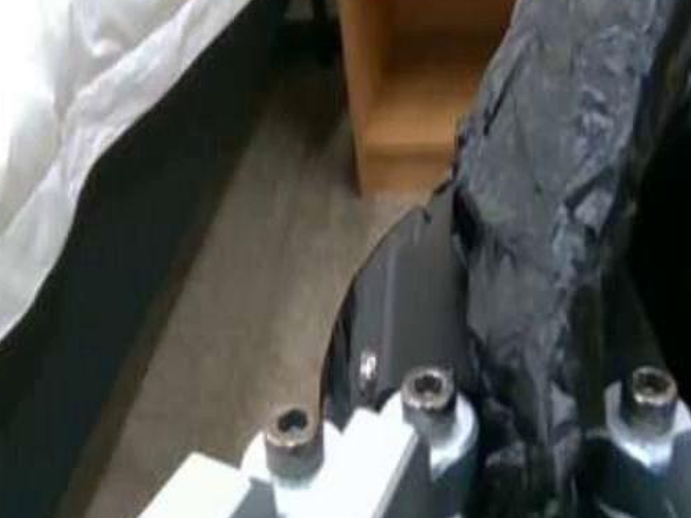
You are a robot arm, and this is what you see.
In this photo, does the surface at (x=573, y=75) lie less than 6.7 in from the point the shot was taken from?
yep
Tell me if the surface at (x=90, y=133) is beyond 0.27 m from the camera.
yep
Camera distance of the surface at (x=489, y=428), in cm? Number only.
9.5
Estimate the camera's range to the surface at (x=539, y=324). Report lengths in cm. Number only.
9.2
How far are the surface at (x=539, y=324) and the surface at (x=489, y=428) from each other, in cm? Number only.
1.4
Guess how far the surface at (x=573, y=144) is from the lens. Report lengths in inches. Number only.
3.8
